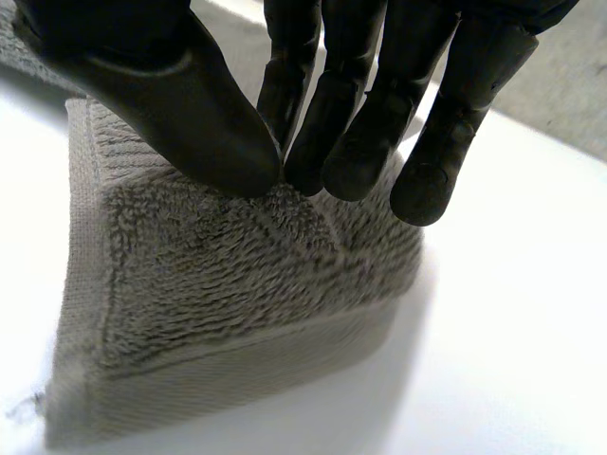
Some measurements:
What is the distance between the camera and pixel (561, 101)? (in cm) 55.2
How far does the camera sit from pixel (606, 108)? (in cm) 52.9
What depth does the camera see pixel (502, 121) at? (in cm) 55.6
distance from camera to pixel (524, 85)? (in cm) 56.8
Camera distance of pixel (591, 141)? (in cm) 55.1
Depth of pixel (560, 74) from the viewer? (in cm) 54.0
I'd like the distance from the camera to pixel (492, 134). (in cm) 49.2
